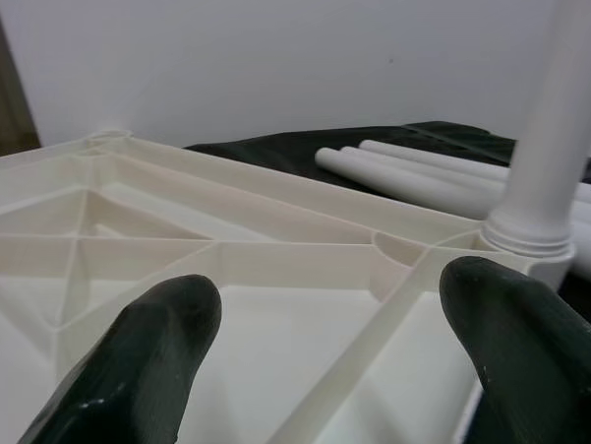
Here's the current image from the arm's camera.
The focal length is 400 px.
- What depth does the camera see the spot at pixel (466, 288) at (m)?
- Close to 0.089 meters.
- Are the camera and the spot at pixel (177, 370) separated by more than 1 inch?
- yes
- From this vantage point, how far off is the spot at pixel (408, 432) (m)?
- I'd estimate 0.145 meters.
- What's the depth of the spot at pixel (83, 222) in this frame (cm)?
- Depth: 32.4 centimeters.
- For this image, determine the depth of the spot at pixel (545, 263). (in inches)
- I'd say 8.6 inches.
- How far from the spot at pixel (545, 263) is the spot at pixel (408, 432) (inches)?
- I get 5.2 inches.
